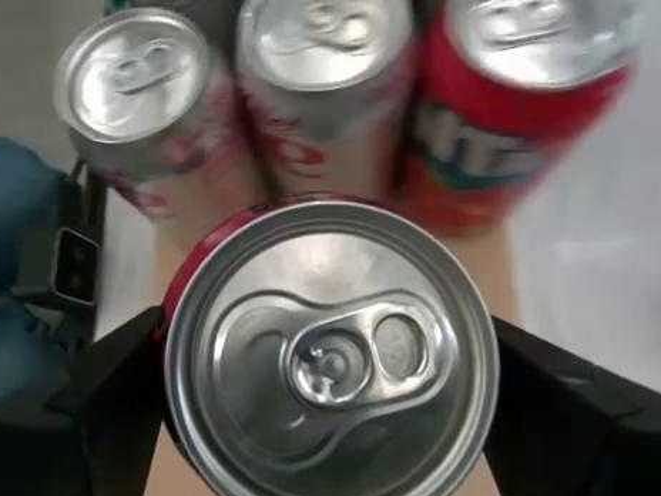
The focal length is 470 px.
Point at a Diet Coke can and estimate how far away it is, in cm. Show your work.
Location: (143, 87)
Endpoints: (90, 167), (230, 80)
Span in pixels = sqrt((230 - 90)^2 + (167 - 80)^2) = 165 px
Physical span: about 6.0 cm
Depth = focal length * physical span / span in pixels = 470 * 6.0 / 165 = 17.1 cm
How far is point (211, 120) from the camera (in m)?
0.164
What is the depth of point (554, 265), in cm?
27.6
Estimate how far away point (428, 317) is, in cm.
7.8
